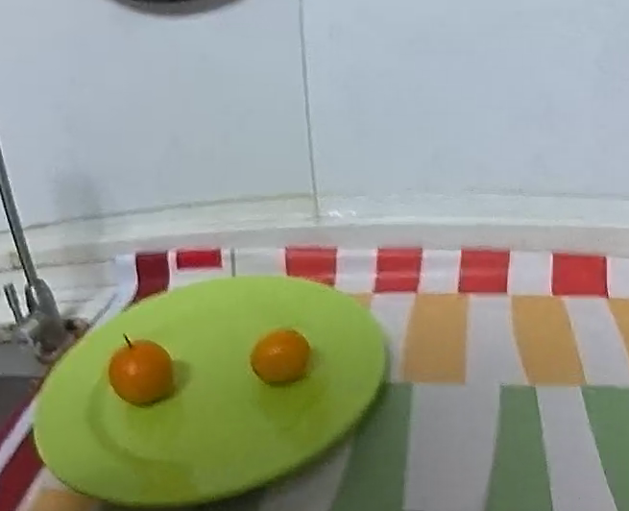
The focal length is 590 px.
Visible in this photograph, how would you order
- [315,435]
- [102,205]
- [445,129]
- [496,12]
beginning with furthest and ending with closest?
[102,205] → [445,129] → [496,12] → [315,435]

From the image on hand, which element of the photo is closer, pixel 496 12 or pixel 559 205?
pixel 496 12

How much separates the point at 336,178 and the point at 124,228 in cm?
19.7

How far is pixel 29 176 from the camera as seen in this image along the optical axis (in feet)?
1.68

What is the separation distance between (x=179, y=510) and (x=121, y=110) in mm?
330

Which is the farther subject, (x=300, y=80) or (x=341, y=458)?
(x=300, y=80)

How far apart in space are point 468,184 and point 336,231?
107mm

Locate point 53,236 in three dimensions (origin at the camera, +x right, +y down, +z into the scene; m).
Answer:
(-0.251, -0.028, 0.530)

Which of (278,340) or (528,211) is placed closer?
(278,340)

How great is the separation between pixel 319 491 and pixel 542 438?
11.9 centimetres

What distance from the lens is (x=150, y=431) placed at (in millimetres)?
320

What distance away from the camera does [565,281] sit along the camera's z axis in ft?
1.37

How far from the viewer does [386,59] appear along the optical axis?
415 mm

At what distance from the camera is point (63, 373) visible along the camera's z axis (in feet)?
1.20

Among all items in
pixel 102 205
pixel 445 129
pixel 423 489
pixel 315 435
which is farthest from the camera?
pixel 102 205

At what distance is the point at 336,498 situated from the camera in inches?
10.35

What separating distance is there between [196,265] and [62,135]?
0.573ft

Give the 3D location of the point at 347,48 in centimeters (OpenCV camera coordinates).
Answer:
(1.8, -15.2, 41.7)

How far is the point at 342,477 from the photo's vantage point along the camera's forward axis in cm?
27.5

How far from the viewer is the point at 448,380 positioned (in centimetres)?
33.4

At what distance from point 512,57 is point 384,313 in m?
0.21

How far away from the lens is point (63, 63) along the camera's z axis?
18.06 inches

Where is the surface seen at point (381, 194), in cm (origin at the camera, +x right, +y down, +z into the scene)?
(5.1, -4.8, 46.1)
